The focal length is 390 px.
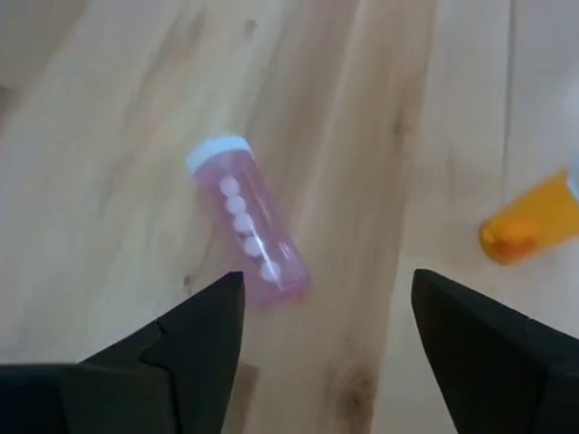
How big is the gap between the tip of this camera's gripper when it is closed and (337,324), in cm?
4.6

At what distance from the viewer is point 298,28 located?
0.21 m

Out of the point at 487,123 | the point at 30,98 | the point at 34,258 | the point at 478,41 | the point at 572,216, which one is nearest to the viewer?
the point at 572,216

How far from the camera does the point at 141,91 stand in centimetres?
18.0

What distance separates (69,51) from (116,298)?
0.400ft

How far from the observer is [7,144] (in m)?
0.16

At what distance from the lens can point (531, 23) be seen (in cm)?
22.9

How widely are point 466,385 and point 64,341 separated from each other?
0.423ft

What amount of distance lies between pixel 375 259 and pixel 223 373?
0.305 ft

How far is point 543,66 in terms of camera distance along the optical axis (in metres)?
0.22

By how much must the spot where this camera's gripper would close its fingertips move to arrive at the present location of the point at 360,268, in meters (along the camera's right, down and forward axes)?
(0.018, 0.001, 0.050)

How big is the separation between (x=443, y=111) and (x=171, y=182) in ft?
0.45

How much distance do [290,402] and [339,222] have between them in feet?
0.24

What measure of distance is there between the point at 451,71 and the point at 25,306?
8.72 inches

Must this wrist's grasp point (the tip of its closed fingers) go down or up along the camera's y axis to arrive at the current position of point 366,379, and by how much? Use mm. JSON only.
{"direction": "down", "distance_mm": 40}

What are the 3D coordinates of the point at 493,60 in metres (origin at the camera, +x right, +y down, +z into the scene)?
(0.113, -0.086, 0.213)

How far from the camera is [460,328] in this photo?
0.08m

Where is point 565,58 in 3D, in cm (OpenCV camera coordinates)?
(15.8, -9.1, 22.1)

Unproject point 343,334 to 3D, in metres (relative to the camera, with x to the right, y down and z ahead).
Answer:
(0.020, 0.045, 0.148)

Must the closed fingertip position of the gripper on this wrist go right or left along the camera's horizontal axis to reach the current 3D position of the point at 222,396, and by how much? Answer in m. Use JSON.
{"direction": "left", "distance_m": 0.026}

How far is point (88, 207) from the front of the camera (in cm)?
15.6

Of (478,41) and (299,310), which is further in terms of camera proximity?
(478,41)

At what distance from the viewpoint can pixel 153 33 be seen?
0.19 metres

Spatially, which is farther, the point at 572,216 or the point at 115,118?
the point at 115,118

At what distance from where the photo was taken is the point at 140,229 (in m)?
0.15

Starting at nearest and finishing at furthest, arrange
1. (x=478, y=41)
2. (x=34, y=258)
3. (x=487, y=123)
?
(x=34, y=258), (x=487, y=123), (x=478, y=41)

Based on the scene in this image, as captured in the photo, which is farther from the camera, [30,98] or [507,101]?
[507,101]
